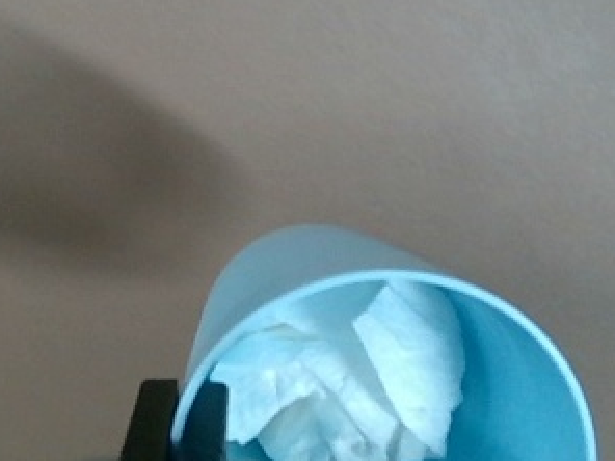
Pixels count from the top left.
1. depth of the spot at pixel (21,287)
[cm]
Estimated at 28 cm.
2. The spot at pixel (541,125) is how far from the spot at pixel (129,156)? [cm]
About 15 cm, straight-line.
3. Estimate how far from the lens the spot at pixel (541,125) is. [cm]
About 30 cm from the camera.
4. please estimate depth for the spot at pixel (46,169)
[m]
The camera is 0.27 m from the spot at pixel (46,169).
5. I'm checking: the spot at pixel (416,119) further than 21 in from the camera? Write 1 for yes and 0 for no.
0
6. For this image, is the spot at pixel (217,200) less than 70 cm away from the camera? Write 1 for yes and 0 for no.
1
